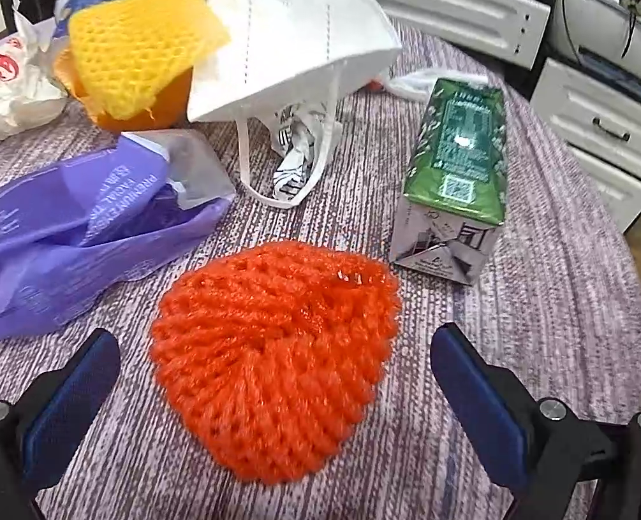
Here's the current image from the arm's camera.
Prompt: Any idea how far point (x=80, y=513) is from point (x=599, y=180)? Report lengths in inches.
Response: 42.0 inches.

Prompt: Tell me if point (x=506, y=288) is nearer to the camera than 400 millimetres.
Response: Yes.

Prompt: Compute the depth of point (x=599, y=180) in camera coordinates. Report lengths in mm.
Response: 775 millimetres.

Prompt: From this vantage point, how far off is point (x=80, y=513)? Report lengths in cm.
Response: 10.6 centimetres.

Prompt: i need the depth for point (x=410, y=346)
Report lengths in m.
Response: 0.165 metres.

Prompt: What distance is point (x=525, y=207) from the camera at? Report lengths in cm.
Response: 22.1 centimetres.

